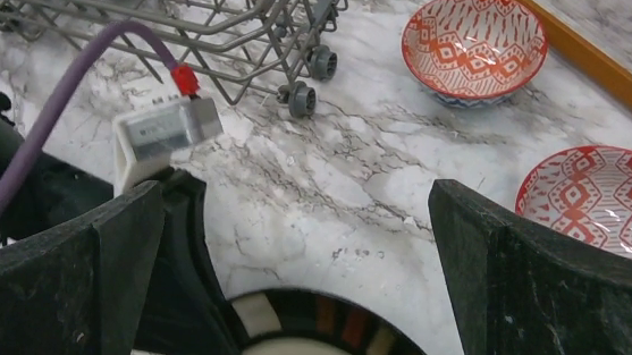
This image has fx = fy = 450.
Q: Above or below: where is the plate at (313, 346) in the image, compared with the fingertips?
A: below
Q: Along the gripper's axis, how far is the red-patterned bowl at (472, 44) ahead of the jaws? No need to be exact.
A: 25cm
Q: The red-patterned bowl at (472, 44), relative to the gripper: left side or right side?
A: right
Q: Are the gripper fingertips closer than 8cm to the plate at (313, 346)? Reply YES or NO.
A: NO
